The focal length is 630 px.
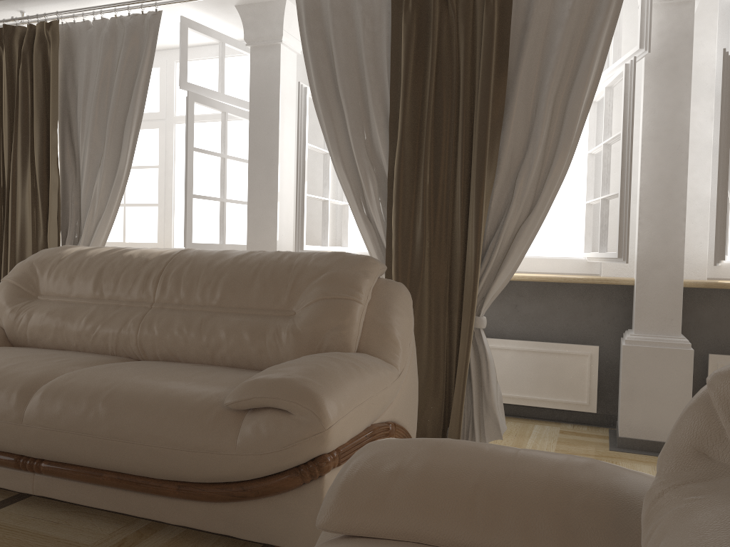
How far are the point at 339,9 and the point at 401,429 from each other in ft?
6.71

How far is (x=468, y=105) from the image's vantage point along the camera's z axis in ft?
9.28

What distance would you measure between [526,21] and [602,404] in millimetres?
1991

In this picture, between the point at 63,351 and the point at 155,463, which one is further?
the point at 63,351

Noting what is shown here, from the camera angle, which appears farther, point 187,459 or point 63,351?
point 63,351

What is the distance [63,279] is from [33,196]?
127 cm

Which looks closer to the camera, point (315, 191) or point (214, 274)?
point (214, 274)

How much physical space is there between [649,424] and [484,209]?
128 cm

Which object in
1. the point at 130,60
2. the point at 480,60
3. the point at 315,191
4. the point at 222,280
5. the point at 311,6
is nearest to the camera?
the point at 222,280

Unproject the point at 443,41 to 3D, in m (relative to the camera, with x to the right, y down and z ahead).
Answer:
(0.35, -1.05, 2.86)

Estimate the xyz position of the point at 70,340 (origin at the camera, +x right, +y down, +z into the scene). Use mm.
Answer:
(-1221, 280, 2624)

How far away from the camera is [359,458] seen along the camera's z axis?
1.10m

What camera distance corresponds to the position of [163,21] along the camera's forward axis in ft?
12.9

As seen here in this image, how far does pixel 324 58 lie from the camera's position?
316 centimetres

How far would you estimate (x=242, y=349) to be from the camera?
91.5 inches

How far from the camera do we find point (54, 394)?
2.00 meters

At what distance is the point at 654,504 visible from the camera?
0.78 metres

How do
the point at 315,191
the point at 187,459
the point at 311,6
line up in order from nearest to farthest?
the point at 187,459 → the point at 311,6 → the point at 315,191

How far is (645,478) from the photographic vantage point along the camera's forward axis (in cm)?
102

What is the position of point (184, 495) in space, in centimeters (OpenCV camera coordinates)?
(-52, 64, 182)

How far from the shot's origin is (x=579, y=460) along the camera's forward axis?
3.45ft

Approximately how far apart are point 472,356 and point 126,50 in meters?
2.53

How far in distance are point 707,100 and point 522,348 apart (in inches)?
61.5
